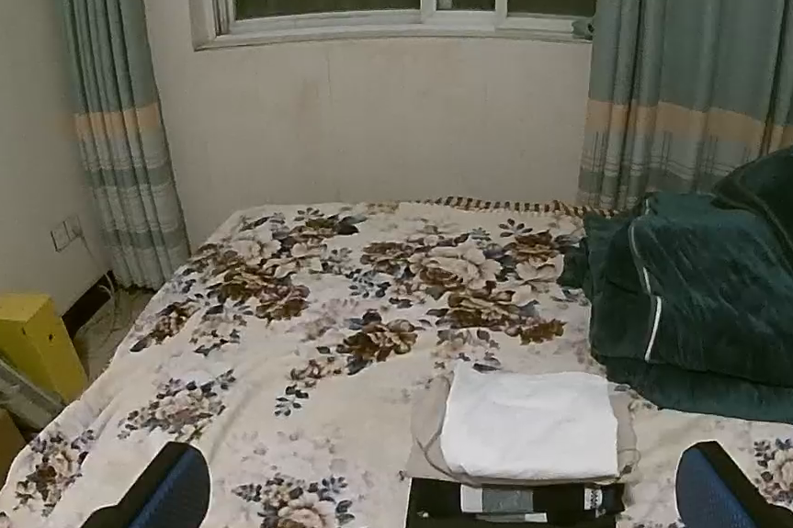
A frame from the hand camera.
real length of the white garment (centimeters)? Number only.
17.2
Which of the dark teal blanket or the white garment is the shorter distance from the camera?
white garment
